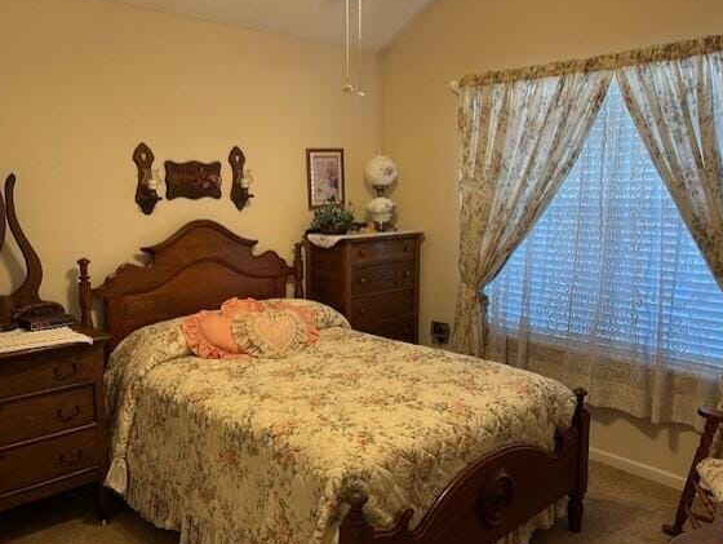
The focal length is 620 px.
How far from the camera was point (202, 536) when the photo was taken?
2.33 metres

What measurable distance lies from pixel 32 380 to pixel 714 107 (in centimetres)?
313

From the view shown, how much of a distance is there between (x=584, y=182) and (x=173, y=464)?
2464 mm

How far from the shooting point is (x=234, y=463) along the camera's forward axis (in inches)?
85.3

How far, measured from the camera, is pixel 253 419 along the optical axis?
2163 millimetres

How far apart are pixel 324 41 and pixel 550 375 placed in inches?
97.7

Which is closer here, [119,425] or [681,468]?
[119,425]

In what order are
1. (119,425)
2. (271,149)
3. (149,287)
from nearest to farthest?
(119,425), (149,287), (271,149)

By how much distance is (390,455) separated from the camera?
6.31ft

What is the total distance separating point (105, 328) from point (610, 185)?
8.75 feet

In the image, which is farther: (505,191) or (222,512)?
(505,191)

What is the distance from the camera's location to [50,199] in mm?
2882

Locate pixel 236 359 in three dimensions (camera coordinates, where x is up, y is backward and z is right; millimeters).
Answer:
(-402, -2827, -572)

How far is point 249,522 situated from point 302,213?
222 cm

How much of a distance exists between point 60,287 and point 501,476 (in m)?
2.18

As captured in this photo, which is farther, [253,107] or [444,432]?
[253,107]

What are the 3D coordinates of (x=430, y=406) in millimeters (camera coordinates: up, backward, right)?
(-485, -2256, 249)

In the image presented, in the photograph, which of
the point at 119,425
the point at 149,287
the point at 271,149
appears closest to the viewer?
the point at 119,425

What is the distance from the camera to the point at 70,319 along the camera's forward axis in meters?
2.73

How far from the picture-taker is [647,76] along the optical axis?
2981 millimetres

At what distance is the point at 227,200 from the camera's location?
11.7 ft

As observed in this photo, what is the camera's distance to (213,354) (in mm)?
2858

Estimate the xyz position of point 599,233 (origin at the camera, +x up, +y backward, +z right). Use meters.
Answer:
(0.21, -3.31, 1.26)
